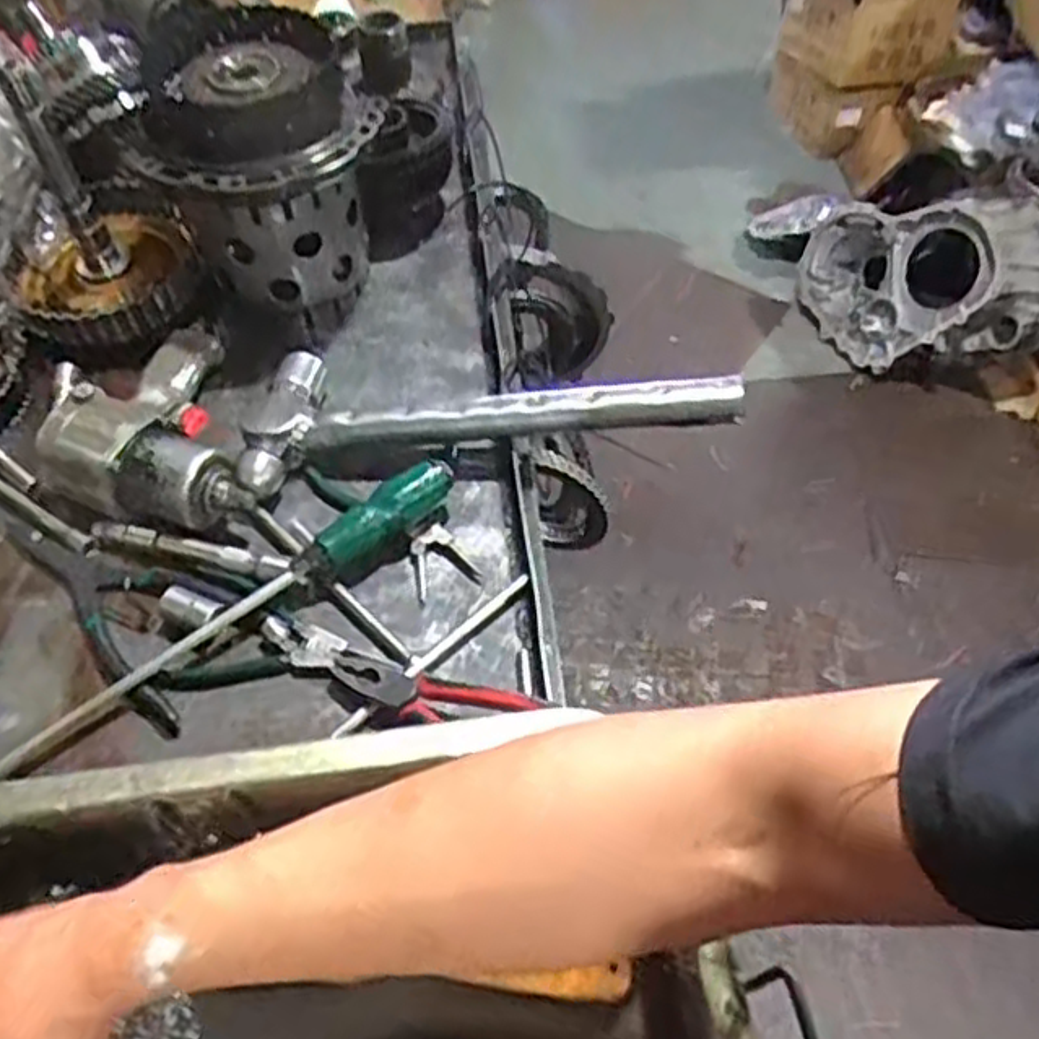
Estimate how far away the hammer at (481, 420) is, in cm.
76.8
